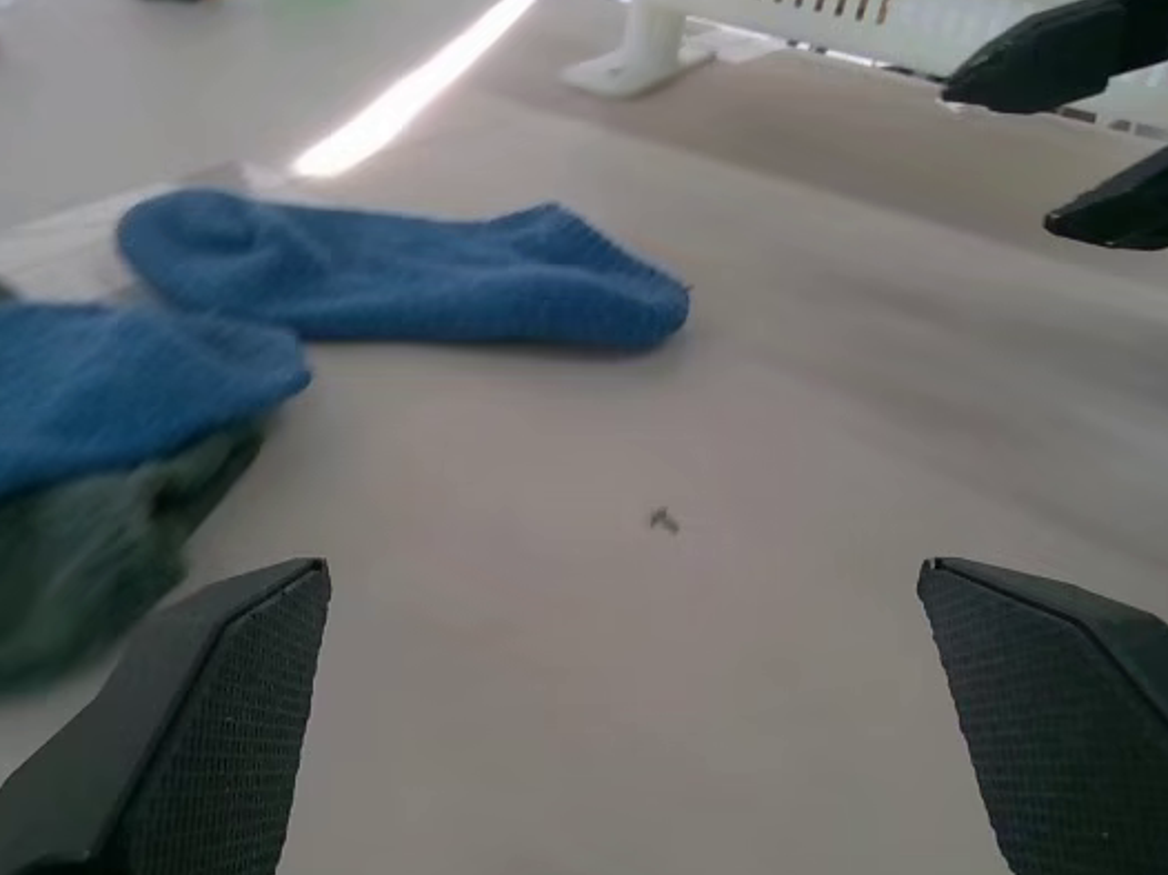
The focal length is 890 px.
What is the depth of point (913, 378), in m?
0.28
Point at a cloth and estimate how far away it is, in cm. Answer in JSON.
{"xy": [334, 274], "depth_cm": 26.3}
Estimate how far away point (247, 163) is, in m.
0.34
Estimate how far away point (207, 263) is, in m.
0.26
